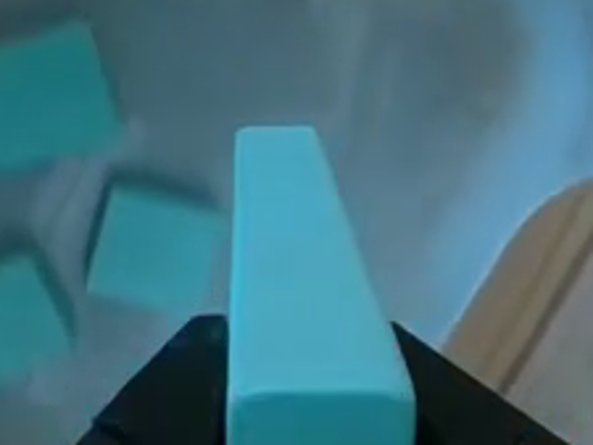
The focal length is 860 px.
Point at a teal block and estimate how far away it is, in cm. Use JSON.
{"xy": [27, 88], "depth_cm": 20.4}
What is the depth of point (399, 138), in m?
0.238
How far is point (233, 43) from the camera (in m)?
0.226
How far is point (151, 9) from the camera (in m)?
0.221
